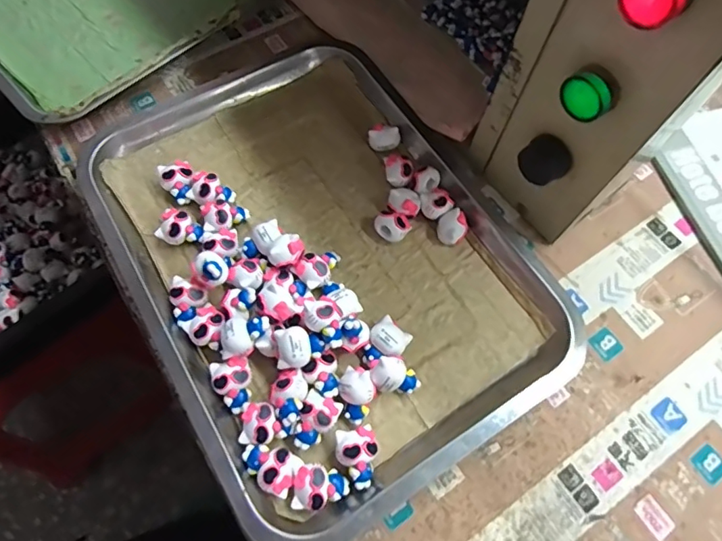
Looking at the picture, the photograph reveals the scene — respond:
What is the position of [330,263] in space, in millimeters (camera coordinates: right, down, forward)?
(-23, -6, 377)

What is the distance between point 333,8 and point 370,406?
37.4 centimetres

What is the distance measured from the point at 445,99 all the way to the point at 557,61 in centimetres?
14.5

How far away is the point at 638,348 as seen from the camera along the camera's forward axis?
38.6 centimetres

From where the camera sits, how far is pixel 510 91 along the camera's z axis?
1.147ft

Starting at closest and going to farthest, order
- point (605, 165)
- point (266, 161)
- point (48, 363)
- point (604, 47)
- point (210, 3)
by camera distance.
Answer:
point (604, 47) < point (605, 165) < point (266, 161) < point (210, 3) < point (48, 363)

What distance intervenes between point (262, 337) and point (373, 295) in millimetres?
89

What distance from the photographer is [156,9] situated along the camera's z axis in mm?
501

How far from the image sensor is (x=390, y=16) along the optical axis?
487mm

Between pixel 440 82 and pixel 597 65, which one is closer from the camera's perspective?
pixel 597 65

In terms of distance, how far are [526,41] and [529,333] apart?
198mm

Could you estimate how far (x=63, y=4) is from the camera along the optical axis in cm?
49.1

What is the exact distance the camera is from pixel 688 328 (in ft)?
1.292

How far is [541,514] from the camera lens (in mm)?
344

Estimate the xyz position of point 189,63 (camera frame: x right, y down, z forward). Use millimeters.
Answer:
(-158, -191, 464)

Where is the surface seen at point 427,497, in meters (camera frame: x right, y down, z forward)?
(0.042, 0.143, 0.342)

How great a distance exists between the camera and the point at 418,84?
1.483 feet

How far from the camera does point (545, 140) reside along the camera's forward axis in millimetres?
347

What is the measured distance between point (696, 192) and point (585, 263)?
11.8cm

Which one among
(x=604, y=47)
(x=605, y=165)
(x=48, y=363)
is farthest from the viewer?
(x=48, y=363)

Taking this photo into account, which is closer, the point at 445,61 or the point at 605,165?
the point at 605,165

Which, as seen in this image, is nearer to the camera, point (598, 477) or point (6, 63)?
point (598, 477)

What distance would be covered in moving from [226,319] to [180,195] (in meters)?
0.113
